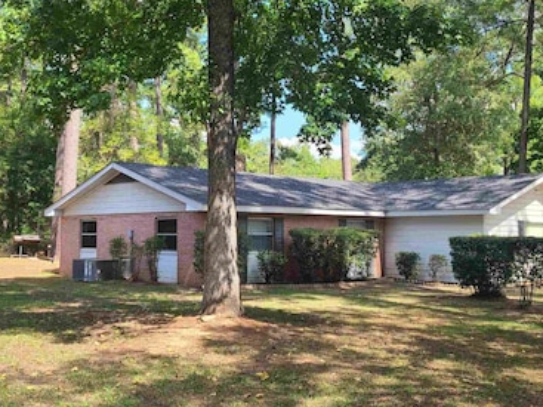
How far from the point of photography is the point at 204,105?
31.0ft

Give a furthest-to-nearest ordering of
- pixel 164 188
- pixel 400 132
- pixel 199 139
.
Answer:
pixel 199 139 → pixel 400 132 → pixel 164 188

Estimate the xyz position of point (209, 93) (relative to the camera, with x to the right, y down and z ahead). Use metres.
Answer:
(-0.89, -1.58, 9.47)

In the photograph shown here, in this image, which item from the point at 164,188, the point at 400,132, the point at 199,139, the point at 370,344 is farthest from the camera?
the point at 199,139

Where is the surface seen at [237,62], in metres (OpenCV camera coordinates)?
(-0.68, -2.81, 13.13)

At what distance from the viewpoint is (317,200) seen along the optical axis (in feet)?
69.8

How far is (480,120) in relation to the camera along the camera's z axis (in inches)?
1208

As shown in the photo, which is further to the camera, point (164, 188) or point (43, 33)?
point (164, 188)

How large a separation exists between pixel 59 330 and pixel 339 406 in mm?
5451

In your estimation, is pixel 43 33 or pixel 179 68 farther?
pixel 179 68

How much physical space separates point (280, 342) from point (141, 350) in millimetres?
1834

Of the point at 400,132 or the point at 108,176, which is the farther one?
the point at 400,132

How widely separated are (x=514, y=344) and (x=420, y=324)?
6.48 ft

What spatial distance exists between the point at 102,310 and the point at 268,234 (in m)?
7.87

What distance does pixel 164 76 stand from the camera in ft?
41.5

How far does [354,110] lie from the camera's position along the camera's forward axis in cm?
1103

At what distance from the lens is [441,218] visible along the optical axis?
20942mm

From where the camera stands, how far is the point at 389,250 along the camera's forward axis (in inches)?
885

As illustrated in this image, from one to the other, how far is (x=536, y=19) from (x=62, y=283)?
20.5 m

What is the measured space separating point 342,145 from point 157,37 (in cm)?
2311

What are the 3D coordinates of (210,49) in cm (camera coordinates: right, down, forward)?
(-93, -235, 1004)

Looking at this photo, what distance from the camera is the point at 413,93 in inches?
1239

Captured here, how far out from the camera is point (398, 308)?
13372mm
